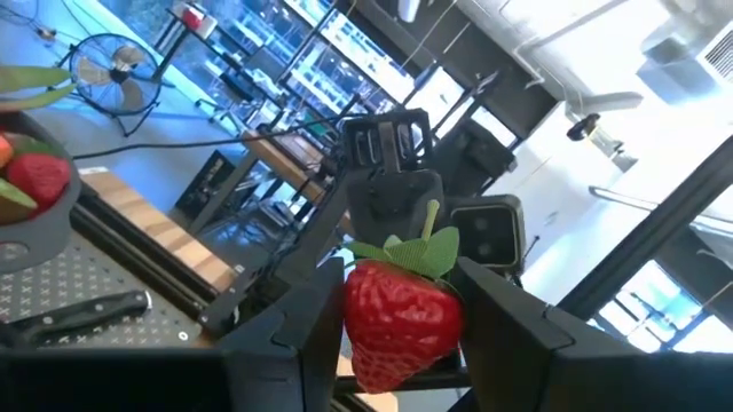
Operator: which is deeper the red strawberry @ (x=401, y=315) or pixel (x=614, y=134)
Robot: Pixel (x=614, y=134)
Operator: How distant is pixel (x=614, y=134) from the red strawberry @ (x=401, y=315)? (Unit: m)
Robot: 4.78m
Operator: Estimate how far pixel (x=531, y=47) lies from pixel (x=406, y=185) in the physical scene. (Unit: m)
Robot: 4.33m
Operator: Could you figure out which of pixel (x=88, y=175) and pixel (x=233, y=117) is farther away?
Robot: Pixel (x=233, y=117)
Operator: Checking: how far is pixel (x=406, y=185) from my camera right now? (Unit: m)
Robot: 0.23m
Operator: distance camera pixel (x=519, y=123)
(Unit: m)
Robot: 4.33m
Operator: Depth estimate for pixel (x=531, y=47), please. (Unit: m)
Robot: 3.84m
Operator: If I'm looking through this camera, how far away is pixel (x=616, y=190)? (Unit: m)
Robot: 3.85m
